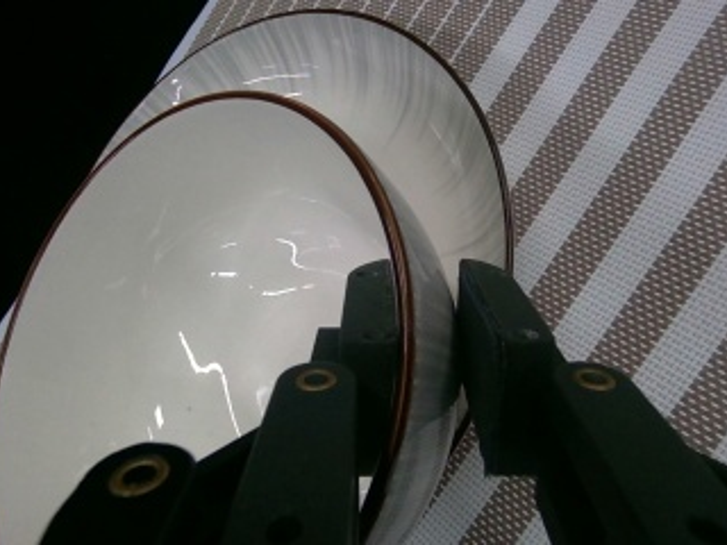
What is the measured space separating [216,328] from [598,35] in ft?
0.544

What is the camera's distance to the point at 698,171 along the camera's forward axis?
0.413ft

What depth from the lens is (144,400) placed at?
0.613 ft

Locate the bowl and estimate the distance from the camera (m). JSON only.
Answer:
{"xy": [187, 307], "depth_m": 0.193}

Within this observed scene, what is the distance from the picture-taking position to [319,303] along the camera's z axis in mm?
179

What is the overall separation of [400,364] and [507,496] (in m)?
0.078

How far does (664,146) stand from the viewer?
0.432 ft

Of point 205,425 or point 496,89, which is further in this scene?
point 205,425

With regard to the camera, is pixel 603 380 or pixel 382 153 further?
pixel 382 153

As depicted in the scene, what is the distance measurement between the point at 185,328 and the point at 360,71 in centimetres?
11.5

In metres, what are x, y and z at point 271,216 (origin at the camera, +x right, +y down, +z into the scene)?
(-0.033, -0.020, 0.180)

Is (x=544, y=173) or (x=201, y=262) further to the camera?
(x=201, y=262)

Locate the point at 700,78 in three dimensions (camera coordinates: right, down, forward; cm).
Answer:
(9.3, -5.4, 13.1)

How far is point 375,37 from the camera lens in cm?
15.7

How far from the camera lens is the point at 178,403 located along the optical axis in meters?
0.187

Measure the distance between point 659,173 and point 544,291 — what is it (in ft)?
0.146

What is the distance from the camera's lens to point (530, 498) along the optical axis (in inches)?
4.98

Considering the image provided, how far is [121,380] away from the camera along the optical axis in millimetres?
189
